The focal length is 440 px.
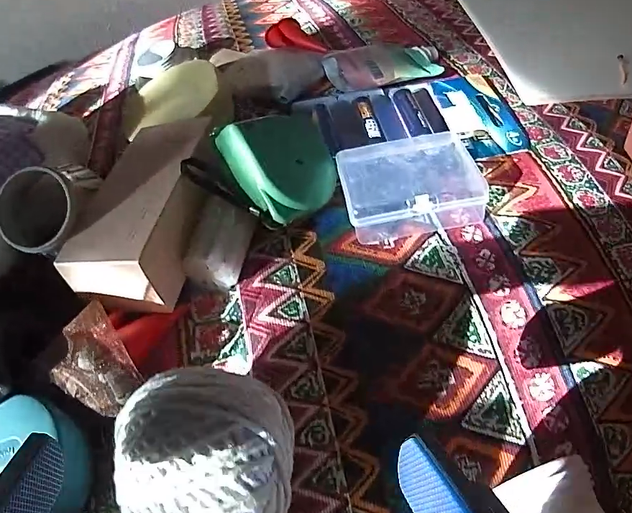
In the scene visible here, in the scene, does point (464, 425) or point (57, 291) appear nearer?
point (464, 425)

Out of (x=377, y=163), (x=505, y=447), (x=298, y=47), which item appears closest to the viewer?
(x=505, y=447)

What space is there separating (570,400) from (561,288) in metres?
0.053

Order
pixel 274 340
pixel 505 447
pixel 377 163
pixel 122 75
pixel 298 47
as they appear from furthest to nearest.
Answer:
pixel 122 75
pixel 298 47
pixel 377 163
pixel 274 340
pixel 505 447

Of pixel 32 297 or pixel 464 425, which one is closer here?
pixel 464 425

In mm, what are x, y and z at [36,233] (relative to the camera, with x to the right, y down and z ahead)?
(-139, -15, 190)

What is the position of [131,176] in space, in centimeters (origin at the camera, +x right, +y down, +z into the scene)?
(-9.3, -4.4, 21.3)

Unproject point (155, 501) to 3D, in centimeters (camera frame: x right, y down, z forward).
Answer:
(-4.4, 7.0, 10.6)

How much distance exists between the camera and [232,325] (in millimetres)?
197

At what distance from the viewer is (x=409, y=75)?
0.285m

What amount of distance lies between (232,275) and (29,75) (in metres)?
0.606

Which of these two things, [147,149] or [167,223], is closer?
[167,223]

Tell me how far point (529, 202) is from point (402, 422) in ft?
0.441

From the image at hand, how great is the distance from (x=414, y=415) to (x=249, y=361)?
7.4 centimetres

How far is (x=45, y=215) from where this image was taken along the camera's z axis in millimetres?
197

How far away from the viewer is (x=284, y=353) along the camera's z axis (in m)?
0.184

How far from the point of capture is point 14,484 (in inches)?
2.65

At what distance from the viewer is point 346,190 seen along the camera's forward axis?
21.8 centimetres

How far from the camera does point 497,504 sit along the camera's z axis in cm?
7.6

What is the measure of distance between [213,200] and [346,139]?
0.303 ft

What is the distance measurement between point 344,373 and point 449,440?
51mm

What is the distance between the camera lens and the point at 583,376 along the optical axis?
0.511 ft

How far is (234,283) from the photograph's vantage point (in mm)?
208
